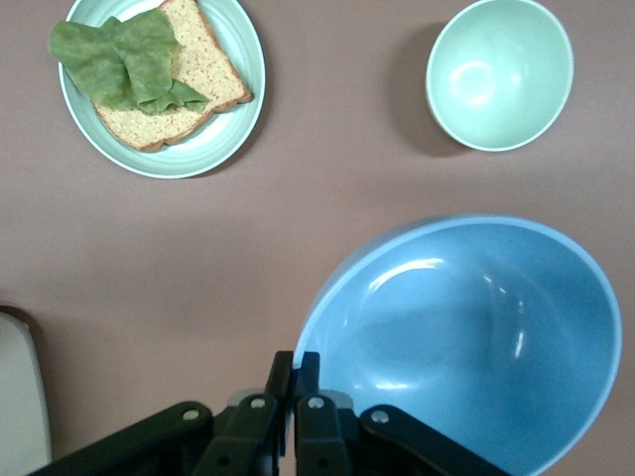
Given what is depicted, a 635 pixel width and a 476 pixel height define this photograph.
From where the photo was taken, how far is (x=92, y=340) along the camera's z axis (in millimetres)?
454

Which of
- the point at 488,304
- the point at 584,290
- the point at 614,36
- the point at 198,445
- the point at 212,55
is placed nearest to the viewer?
the point at 198,445

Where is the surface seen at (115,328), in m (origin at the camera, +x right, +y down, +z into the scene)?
(-0.242, 0.102, 0.451)

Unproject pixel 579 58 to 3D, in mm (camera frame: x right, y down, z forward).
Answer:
(274, -195, 403)

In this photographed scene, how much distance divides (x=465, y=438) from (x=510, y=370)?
41mm

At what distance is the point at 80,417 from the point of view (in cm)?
47.3

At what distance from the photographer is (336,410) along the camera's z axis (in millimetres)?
116

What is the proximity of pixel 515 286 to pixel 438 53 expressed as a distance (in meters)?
0.28

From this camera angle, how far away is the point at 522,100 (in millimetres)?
389

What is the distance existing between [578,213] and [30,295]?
2.091ft

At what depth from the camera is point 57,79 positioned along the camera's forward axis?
39.7cm

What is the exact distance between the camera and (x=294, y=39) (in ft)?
1.29

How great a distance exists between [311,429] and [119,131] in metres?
0.38

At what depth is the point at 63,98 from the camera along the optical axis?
15.76 inches

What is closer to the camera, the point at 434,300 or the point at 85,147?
the point at 434,300

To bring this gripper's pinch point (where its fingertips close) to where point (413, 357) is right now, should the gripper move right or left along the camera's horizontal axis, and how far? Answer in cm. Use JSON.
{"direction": "right", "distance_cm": 5.9}

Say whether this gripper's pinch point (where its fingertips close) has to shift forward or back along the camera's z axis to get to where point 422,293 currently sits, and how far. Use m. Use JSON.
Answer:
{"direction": "forward", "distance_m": 0.027}

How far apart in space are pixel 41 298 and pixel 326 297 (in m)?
0.45

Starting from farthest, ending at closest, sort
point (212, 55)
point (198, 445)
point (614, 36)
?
point (614, 36), point (212, 55), point (198, 445)

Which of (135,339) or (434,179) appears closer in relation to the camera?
(434,179)

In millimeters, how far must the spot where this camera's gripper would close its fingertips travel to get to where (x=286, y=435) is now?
28

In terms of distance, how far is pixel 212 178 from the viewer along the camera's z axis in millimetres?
419

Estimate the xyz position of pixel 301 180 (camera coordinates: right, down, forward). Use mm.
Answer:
(-21, -67, 422)

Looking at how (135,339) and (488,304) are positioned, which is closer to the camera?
(488,304)

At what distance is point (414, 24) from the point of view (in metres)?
0.39

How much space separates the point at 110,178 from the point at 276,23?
24.1cm

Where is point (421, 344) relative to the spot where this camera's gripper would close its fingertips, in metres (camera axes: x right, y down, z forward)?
(0.062, -0.009, 0.035)
